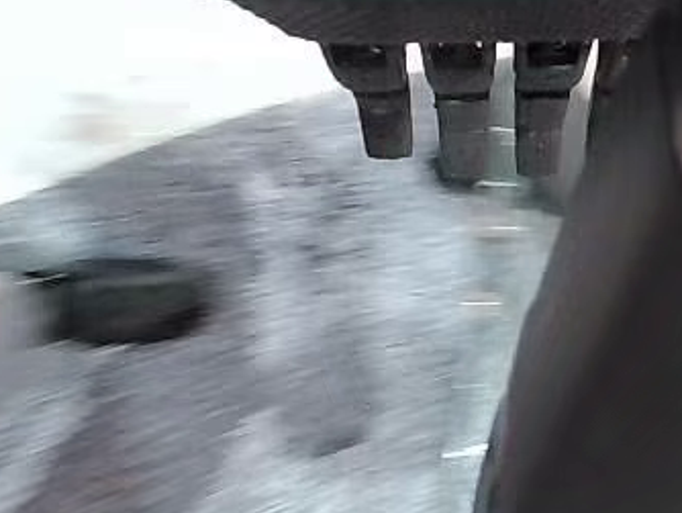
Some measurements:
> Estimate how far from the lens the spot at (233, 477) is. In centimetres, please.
~57.5 cm
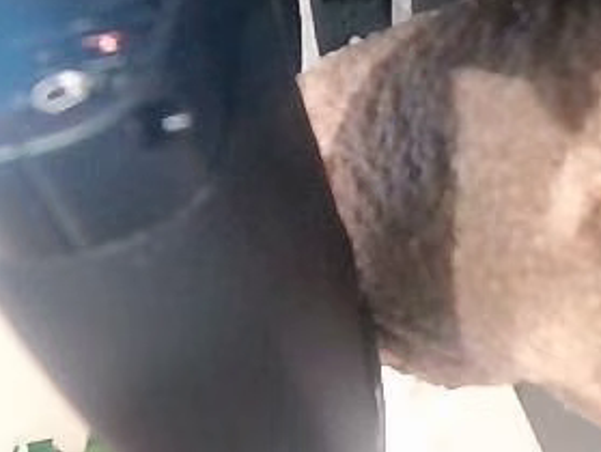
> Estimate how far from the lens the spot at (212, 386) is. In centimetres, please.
~7.0 cm
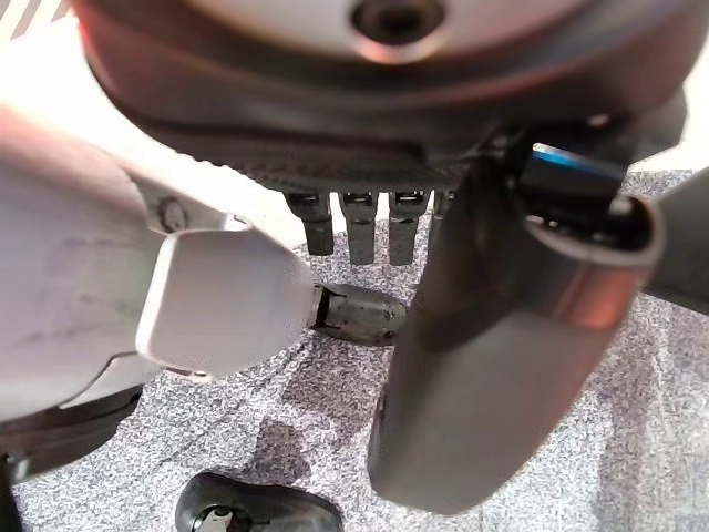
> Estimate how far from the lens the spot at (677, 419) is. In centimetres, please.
~43.8 cm
